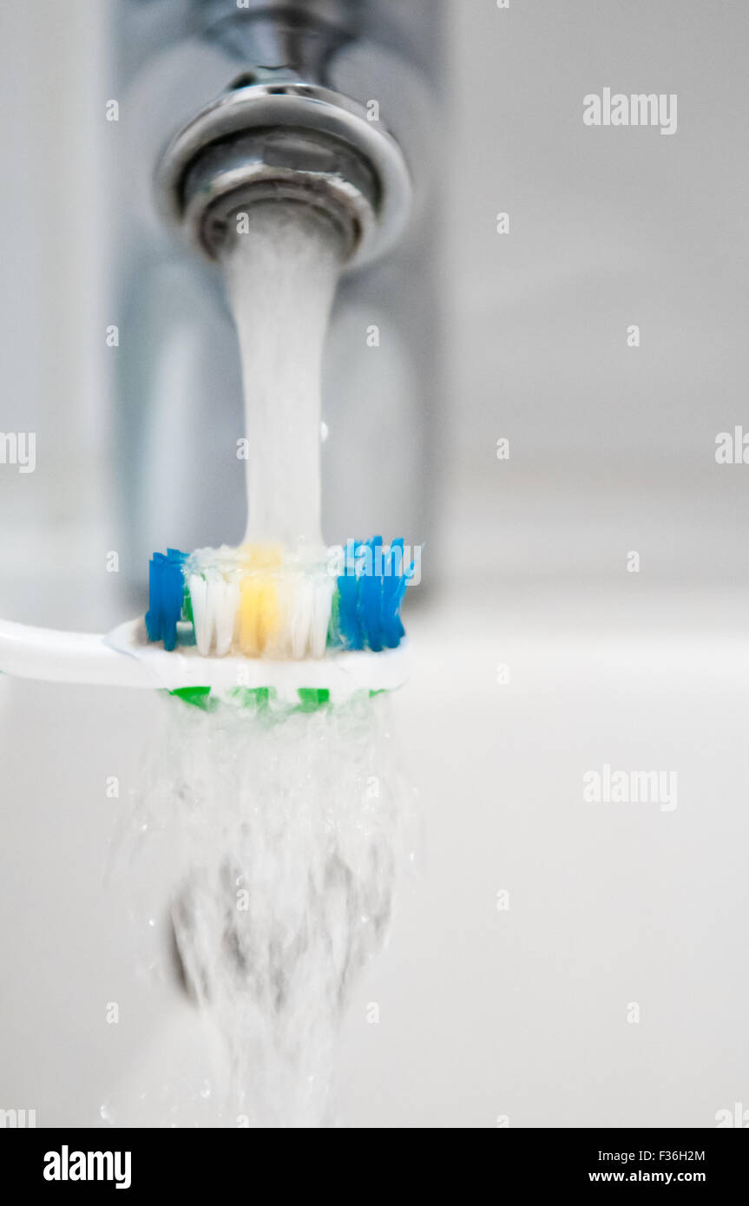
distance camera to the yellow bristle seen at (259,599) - 13 cm
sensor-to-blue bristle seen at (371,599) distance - 13 cm
